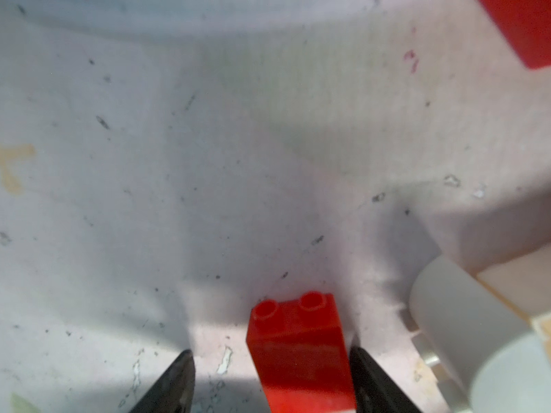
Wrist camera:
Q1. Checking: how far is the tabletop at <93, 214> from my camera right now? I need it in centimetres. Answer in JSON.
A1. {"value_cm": 7.9}

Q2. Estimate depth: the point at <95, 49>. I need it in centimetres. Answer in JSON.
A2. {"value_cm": 6.5}

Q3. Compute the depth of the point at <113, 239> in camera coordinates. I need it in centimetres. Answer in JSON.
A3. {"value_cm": 8.2}

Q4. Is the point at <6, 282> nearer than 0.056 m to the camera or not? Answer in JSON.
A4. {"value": false}

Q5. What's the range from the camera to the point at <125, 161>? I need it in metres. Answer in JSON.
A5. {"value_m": 0.074}

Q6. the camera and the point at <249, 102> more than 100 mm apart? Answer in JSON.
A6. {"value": false}

